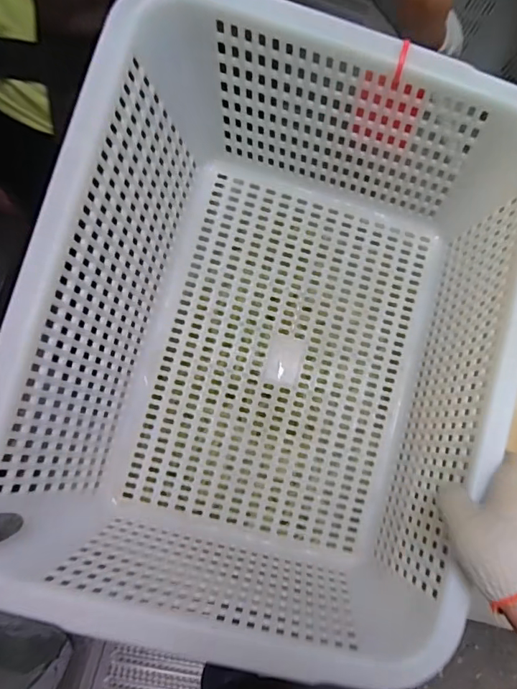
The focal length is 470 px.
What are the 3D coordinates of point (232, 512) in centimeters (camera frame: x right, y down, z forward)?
(-2.5, 20.2, 53.2)

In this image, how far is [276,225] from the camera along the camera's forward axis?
2.007 feet

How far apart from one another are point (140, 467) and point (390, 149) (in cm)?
44.9

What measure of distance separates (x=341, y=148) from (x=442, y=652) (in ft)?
1.695

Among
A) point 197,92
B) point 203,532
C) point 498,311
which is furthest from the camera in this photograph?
point 197,92

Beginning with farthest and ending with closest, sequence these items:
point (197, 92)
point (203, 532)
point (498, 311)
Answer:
1. point (197, 92)
2. point (203, 532)
3. point (498, 311)

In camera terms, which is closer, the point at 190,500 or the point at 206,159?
the point at 190,500

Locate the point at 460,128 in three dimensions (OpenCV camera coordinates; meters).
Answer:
(0.207, -0.207, 0.478)

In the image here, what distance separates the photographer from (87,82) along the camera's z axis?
446mm

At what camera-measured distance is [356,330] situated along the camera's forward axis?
1.892ft

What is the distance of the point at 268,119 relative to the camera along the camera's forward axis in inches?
21.97

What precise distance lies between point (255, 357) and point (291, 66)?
0.290 m

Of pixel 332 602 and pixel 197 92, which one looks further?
pixel 197 92

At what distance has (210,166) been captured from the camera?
622mm

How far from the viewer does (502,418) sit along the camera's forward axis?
375 mm

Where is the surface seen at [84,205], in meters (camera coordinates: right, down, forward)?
(-0.135, -0.105, 0.443)

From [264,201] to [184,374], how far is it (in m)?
0.233

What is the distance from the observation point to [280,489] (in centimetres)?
53.6

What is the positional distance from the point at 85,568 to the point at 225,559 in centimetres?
13.7

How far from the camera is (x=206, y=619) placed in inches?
11.60

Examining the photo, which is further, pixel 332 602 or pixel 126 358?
pixel 126 358

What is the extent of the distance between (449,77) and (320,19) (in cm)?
12.4

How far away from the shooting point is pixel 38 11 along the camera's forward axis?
1.532 feet
